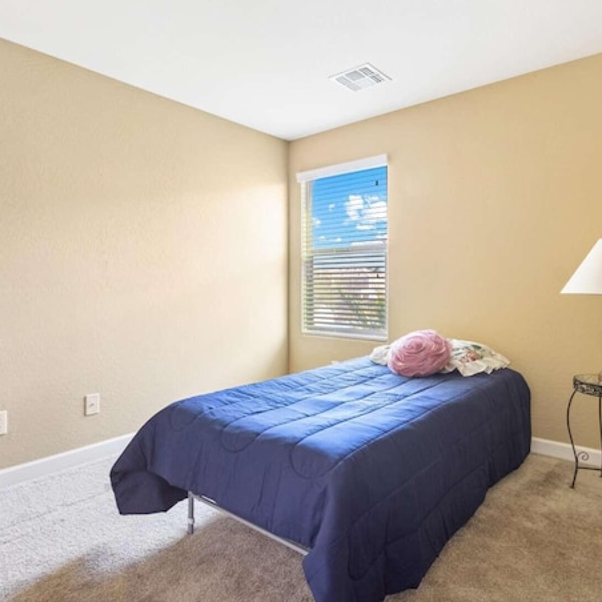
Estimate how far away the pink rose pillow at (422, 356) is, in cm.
262.5
